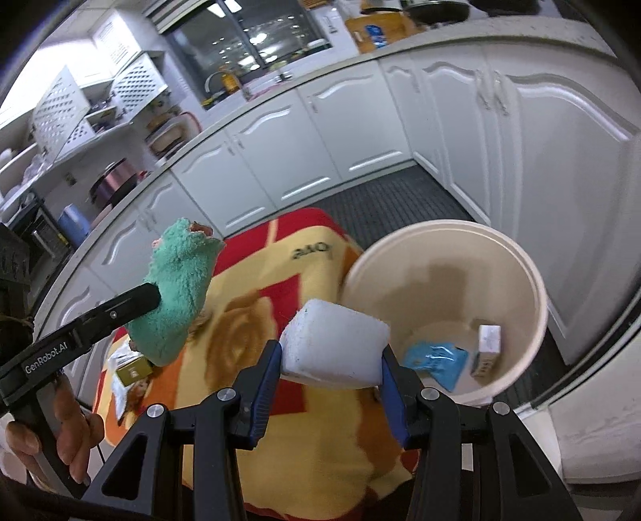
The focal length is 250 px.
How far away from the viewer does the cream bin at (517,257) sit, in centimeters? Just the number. 25.0
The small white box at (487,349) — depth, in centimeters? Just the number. 31.3
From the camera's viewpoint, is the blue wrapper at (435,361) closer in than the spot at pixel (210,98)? Yes.
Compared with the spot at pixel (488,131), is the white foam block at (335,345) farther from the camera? No.
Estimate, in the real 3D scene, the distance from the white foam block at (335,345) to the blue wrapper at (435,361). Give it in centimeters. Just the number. 41.4
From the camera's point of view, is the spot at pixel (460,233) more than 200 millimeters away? Yes.
